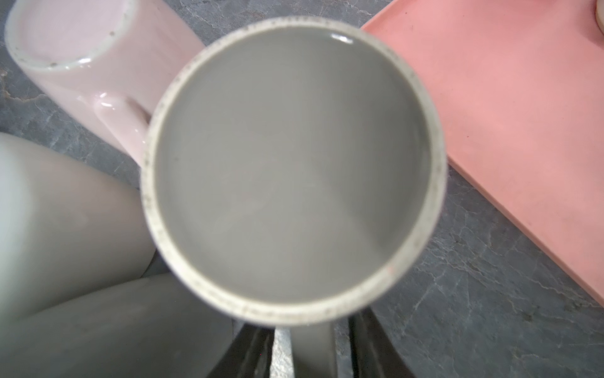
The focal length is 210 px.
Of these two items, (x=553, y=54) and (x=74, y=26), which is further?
(x=553, y=54)

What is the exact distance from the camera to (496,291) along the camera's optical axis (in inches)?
5.62

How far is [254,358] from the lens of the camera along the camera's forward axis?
6.5 centimetres

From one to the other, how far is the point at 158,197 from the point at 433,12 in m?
0.258

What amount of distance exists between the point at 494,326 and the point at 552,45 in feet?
0.728

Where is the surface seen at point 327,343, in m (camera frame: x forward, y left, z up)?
(0.066, -0.005, -0.047)

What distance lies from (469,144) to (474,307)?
0.109m

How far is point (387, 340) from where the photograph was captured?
6.6cm

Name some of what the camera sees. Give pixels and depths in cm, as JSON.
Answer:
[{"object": "pink mug", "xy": [82, 49], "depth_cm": 7.7}, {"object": "pink tray", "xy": [523, 114], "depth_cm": 16.9}]

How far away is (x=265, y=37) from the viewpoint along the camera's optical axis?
2.41 inches

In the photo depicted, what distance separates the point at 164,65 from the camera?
9.2cm

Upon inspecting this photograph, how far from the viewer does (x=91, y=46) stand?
3.02 inches

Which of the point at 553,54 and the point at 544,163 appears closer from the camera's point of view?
the point at 544,163

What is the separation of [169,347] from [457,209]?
0.190 meters

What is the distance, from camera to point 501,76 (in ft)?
0.584

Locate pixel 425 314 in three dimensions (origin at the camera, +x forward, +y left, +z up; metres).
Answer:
(0.141, -0.076, -0.083)

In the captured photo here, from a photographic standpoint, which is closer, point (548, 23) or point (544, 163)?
point (544, 163)

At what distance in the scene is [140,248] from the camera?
0.143m
